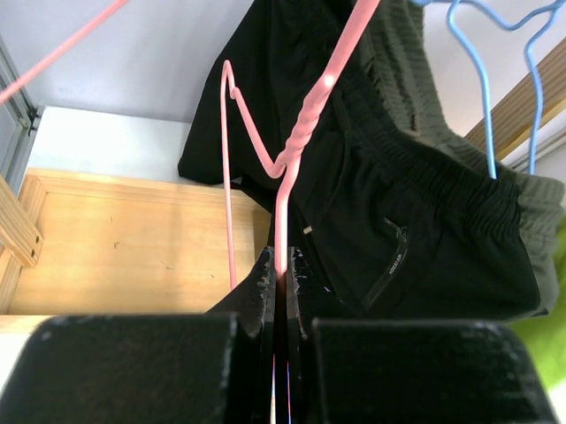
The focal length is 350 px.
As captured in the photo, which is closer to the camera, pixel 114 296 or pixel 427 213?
pixel 427 213

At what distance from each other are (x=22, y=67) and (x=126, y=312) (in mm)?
456

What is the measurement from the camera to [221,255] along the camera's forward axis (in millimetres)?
604

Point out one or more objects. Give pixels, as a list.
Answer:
- bare pink hanger [309, 109]

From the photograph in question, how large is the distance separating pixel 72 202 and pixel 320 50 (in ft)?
1.576

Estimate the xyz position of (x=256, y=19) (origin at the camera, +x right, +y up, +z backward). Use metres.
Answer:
(-0.034, 0.224, -0.400)

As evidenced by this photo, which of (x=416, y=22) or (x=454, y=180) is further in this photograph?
(x=416, y=22)

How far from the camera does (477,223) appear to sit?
0.857 ft

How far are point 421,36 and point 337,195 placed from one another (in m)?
0.181

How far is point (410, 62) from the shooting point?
1.167ft

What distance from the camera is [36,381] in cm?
3.1

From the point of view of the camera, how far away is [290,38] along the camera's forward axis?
0.348m

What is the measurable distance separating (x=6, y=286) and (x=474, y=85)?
2.886 feet

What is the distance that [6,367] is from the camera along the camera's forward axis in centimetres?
44.0

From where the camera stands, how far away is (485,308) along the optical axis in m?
0.271

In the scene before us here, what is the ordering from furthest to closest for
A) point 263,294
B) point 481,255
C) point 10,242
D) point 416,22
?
point 10,242 > point 416,22 > point 481,255 > point 263,294

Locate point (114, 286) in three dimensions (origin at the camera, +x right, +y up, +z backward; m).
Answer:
(-0.266, -0.115, -0.531)

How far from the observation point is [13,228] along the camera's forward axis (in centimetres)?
43.7
